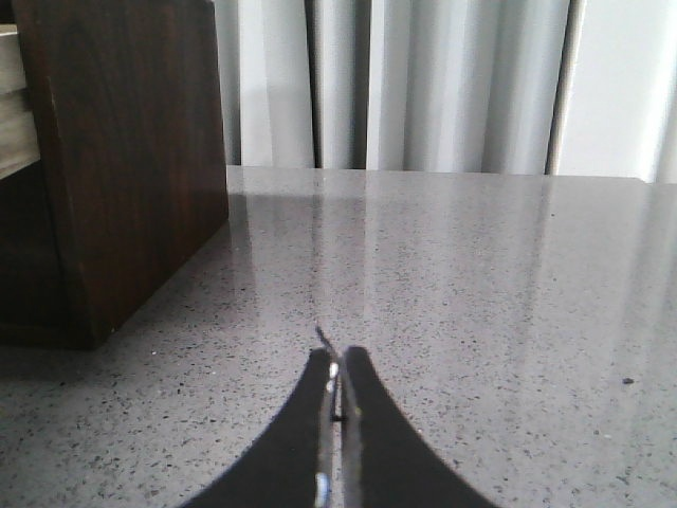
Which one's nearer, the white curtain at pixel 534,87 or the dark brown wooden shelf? Going with the dark brown wooden shelf.
